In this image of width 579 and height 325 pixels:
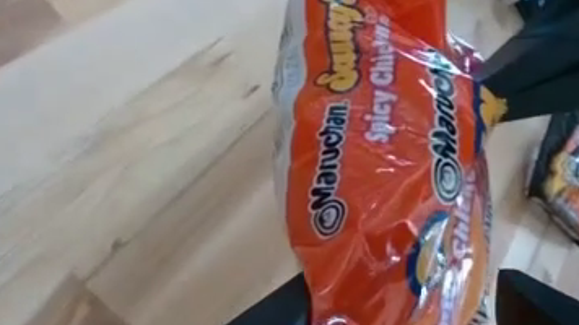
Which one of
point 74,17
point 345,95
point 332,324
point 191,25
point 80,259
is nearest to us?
point 332,324

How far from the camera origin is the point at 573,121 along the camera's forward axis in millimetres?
558

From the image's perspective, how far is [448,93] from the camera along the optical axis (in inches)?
4.85

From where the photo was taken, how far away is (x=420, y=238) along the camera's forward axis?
10.4cm

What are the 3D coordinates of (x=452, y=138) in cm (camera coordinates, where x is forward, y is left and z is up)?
(11.8, -3.8, 0.5)

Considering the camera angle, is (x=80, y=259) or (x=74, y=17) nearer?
(x=80, y=259)

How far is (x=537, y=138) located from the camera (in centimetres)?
60.1

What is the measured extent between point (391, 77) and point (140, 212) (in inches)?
7.97

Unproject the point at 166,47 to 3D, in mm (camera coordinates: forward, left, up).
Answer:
(326, 70, 66)

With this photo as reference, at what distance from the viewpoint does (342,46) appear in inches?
4.91

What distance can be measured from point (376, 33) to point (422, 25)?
0.01m

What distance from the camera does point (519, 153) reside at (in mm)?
566

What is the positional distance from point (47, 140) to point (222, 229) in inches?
4.00

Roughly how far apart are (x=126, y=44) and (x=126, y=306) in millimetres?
142

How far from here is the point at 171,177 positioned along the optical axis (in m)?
0.31

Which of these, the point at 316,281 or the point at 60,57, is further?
the point at 60,57

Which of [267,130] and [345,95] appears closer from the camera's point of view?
[345,95]

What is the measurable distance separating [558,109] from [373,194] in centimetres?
8.9

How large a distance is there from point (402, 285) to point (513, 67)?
9.2 centimetres

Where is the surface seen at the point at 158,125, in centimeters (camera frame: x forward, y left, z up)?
(31.0, 7.2, 2.0)

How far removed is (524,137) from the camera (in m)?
0.58

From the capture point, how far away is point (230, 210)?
0.32m

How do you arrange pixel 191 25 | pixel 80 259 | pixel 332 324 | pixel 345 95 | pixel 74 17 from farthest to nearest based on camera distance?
pixel 191 25 → pixel 74 17 → pixel 80 259 → pixel 345 95 → pixel 332 324
